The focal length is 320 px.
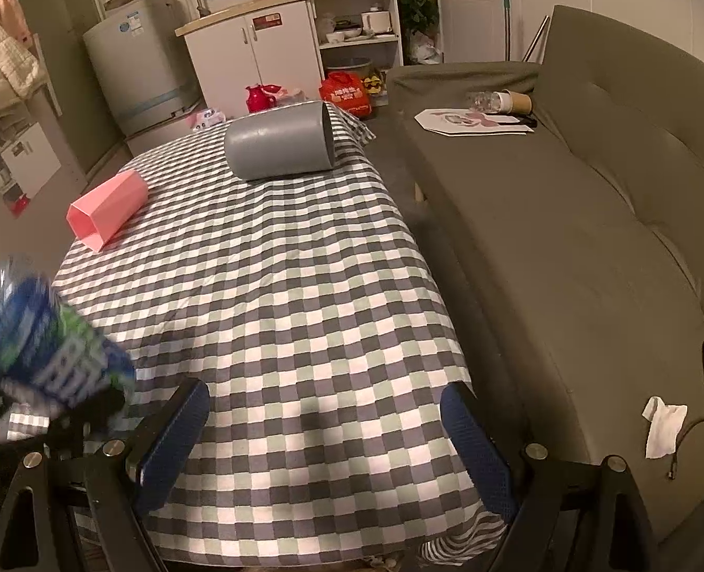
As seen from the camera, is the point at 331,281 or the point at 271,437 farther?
the point at 331,281

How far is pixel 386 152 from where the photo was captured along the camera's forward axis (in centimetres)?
134.7

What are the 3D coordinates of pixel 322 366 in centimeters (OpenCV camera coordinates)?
(-1.6, 4.5, 17.7)

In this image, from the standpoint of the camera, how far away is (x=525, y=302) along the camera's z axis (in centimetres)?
44.8

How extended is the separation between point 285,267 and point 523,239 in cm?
46.7

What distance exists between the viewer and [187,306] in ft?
0.714

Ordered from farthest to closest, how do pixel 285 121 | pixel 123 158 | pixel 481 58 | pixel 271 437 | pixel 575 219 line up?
1. pixel 123 158
2. pixel 481 58
3. pixel 575 219
4. pixel 285 121
5. pixel 271 437

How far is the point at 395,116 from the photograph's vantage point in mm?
923

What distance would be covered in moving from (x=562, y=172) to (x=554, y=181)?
0.230 feet

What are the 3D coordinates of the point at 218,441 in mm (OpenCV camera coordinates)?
(-72, 86, 151)

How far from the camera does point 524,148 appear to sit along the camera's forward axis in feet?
2.351

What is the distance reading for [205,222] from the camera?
282 millimetres

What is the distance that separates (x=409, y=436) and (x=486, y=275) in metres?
0.461

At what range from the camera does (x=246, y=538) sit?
0.115 m

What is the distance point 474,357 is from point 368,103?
1.460 m

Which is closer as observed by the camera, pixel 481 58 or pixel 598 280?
pixel 598 280

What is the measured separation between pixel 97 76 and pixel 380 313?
2.096m

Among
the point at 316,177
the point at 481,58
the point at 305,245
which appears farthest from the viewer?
the point at 481,58

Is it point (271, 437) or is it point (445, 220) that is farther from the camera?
point (445, 220)

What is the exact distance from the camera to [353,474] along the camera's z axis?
0.450 ft

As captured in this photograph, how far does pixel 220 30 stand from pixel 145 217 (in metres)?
1.649

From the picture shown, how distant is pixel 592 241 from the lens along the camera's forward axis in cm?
49.4

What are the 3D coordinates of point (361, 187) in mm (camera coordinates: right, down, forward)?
(10, -89, 283)
